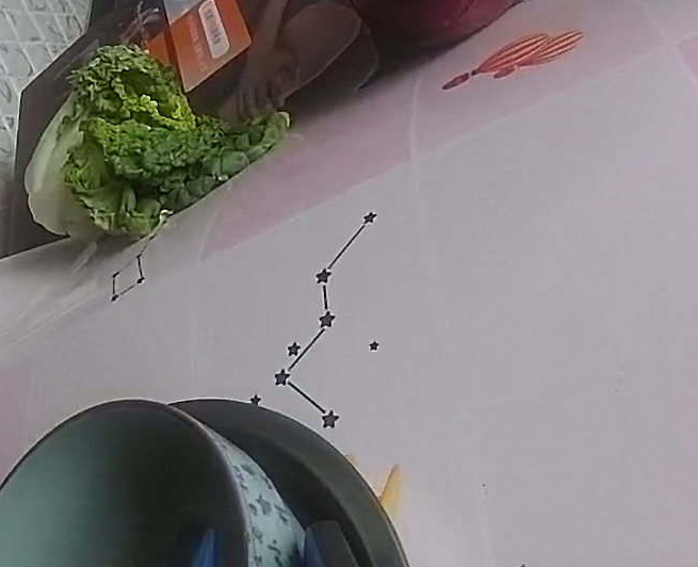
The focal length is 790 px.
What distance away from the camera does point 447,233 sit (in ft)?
0.857

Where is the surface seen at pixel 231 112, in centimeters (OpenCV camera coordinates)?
(-6.8, -10.3, 46.5)

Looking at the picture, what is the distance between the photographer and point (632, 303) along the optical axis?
214 mm

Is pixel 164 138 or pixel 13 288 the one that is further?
pixel 13 288

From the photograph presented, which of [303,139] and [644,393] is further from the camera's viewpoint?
[303,139]

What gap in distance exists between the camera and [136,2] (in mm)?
631

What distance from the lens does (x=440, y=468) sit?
0.221m

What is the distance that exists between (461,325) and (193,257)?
135 millimetres

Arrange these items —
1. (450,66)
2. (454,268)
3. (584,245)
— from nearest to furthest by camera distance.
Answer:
(584,245) < (454,268) < (450,66)

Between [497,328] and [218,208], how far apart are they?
0.556ft

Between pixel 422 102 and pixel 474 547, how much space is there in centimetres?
18.2

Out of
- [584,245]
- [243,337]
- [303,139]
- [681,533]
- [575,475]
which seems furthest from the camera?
[303,139]

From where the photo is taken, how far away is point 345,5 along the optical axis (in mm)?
455

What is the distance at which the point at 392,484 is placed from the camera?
227 mm

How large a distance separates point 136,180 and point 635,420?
29.0cm

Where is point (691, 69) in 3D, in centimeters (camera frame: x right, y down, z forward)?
(11.3, -7.1, 23.9)

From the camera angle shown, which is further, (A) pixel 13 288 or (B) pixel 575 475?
(A) pixel 13 288

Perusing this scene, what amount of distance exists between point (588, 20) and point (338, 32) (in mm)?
191

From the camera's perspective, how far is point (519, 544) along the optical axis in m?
0.197

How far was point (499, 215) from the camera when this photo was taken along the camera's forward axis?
9.98 inches

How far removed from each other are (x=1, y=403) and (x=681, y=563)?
0.314 meters

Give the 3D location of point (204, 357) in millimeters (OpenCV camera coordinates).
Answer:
(-54, 27, 293)

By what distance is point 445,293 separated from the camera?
250 millimetres
